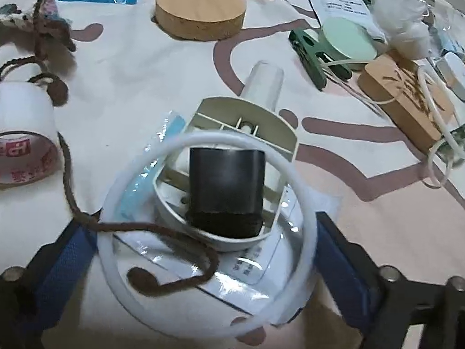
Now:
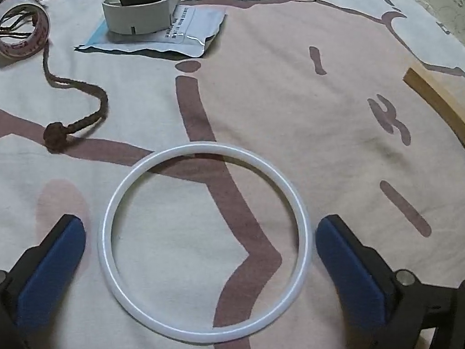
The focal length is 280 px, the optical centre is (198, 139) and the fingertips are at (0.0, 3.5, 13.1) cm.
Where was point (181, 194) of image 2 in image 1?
out of view
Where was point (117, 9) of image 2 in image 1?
[178, 222]
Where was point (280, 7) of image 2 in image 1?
[408, 203]
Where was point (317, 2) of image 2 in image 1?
[446, 190]
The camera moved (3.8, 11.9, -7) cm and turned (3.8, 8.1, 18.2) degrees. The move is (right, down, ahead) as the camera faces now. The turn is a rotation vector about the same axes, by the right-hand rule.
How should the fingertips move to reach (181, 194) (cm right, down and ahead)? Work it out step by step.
In image 1: out of view, so can't triangulate
Depth by eye ≈ 11.2 cm
Right of the camera = (x - centre x) × depth / focal length = (181 - 198) × 11.2 / 280 = -0.7 cm
Down from the camera = (y - centre y) × depth / focal length = (194 - 139) × 11.2 / 280 = 2.2 cm
From the fingertips = (right, down, depth) - fingertips = (-0.7, 2.2, 11.2) - (0.0, 3.5, 13.1) = (-0.7, -1.3, -1.9) cm
Between the fingers? maybe
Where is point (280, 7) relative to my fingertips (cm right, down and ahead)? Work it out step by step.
In image 1: (408, 203)
Lens distortion: too large to triangulate
Depth by eye ≈ 21.0 cm
Right of the camera ≈ 7.0 cm
Down from the camera ≈ -11.1 cm
From the fingertips = (right, down, depth) - fingertips = (7.0, -11.1, 21.0) - (0.0, 3.5, 13.1) = (7.0, -14.6, 7.9) cm
Between the fingers? no
